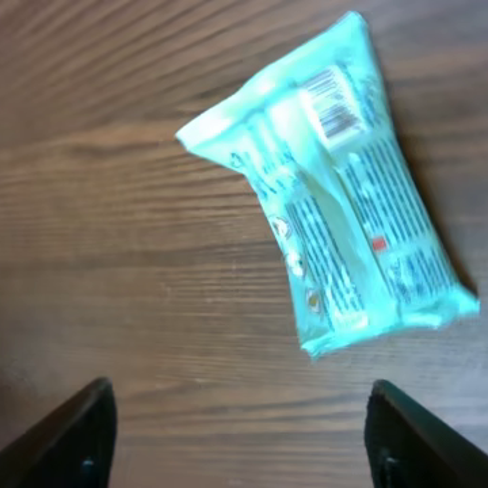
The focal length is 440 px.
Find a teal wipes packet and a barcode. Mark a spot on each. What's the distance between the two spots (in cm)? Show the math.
Teal wipes packet: at (298, 130), depth ≈ 17.6 cm
Barcode: at (331, 107), depth ≈ 16.9 cm
Difference across the image ≈ 1.4 cm
Depth difference = 17.6 - 16.9 = 0.7 cm
Total distance = √(difference across the image² + depth difference²) = √(1.4² + 0.7²) = 1.6 cm
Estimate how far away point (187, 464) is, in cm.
30.8
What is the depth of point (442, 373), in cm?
20.9
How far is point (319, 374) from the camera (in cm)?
23.7
